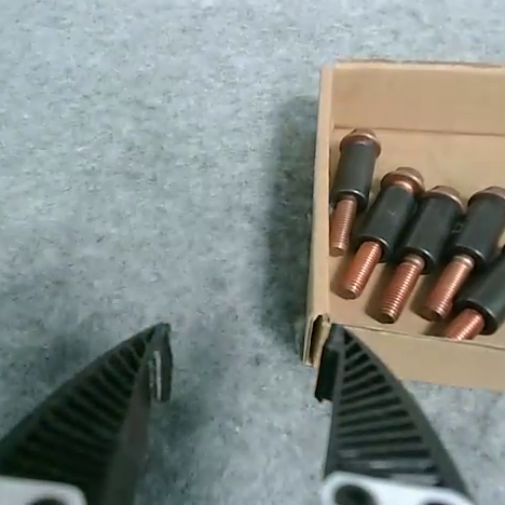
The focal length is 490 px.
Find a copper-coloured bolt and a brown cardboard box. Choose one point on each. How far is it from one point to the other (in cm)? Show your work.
Copper-coloured bolt: pixel (392, 208), depth: about 22.5 cm
Brown cardboard box: pixel (459, 122), depth: about 26.9 cm
Gap in the image plane: about 7.4 cm
Depth gap = 26.9 - 22.5 = 4.4 cm
Distance = sqrt(gap in the image plane^2 + depth gap^2) = sqrt(7.4^2 + 4.4^2) = 8.6 cm
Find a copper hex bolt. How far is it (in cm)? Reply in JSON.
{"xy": [360, 148], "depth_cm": 24.8}
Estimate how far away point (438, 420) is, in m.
0.182
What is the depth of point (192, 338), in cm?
20.7
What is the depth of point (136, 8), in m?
0.394
